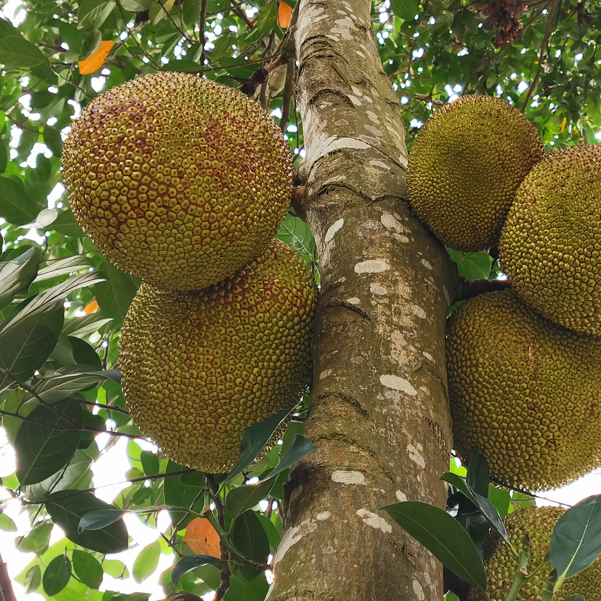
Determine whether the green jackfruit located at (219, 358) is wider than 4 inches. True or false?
true
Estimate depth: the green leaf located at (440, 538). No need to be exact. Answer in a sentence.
From where the picture was taken, the green leaf located at (440, 538) is about 31 inches away.
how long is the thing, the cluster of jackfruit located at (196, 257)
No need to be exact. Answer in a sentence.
The actual length of the cluster of jackfruit located at (196, 257) is close to 19 inches.
